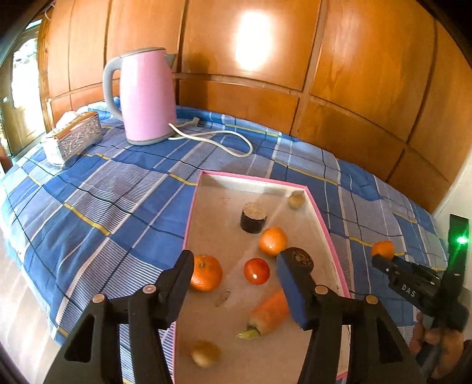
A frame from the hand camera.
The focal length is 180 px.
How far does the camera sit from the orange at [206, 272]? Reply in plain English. Estimated at 16.0 centimetres.
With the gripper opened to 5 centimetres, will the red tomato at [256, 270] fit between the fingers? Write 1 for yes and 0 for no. 1
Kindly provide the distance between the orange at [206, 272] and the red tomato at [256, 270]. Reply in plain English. About 5.3 centimetres apart.
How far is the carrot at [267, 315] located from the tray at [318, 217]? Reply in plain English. Straight line: 16.6 centimetres.
